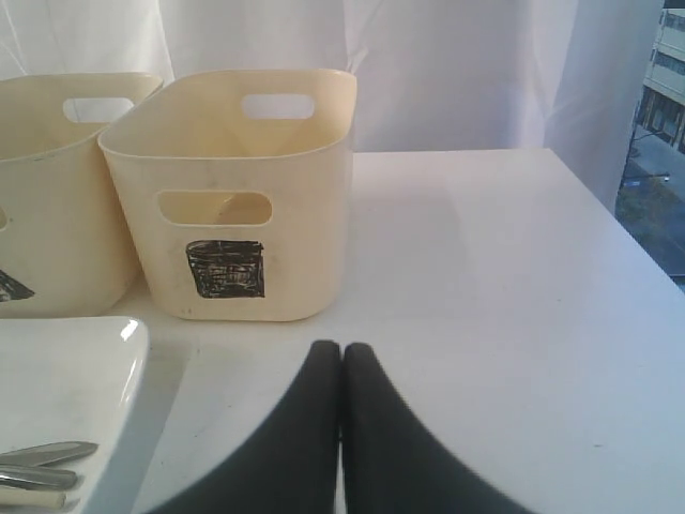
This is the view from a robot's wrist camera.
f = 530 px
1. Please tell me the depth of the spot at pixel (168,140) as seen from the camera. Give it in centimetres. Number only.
47.0
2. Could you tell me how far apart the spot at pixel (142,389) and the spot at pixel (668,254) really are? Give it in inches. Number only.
86.7
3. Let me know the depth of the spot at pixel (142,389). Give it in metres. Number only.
0.365
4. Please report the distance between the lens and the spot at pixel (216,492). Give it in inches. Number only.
2.4
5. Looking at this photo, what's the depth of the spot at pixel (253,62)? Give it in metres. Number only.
0.737
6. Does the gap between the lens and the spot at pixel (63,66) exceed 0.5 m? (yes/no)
yes
